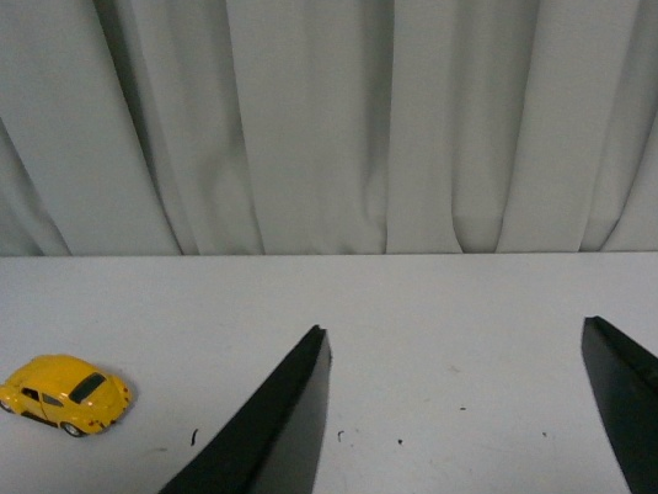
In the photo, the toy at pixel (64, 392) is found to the left of the gripper.
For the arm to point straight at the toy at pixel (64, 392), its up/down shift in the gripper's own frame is 21.7 centimetres down.
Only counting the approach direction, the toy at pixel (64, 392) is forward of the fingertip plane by 16.8 centimetres.
